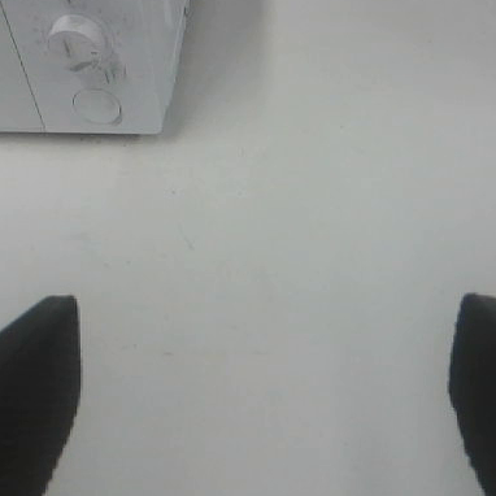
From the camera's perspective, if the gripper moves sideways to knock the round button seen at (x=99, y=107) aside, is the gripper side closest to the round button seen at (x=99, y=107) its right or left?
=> left
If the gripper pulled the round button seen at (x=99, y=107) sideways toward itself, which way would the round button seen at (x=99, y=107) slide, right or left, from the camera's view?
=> right
